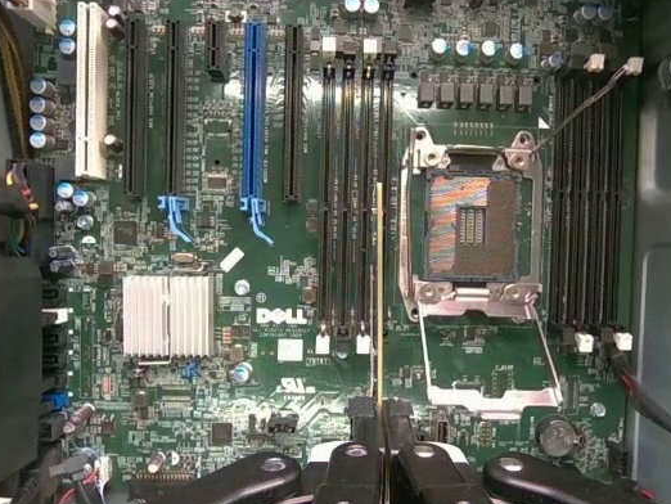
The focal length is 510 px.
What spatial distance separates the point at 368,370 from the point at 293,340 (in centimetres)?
4.4

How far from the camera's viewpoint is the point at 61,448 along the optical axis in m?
0.269

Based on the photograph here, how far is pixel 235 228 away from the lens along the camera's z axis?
271 millimetres

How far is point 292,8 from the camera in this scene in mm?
269

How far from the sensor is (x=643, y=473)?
259 mm

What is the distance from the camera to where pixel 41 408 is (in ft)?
0.844

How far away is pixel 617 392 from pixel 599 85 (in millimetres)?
169

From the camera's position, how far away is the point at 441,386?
0.897 ft

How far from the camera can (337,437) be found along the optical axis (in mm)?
274

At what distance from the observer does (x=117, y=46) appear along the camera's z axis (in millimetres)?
269

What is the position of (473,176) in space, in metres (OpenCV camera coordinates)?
(0.074, -0.040, 0.268)

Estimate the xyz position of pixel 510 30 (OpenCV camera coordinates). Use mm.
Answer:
(95, -120, 269)

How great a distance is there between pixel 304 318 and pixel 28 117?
0.176 m

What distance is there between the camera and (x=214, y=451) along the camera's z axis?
0.274 metres

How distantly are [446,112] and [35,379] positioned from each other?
24.6cm

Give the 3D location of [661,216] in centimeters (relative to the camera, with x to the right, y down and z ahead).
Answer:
(16.9, -1.8, 25.4)

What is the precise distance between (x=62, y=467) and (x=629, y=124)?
1.042 feet

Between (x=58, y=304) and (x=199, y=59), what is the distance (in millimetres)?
148
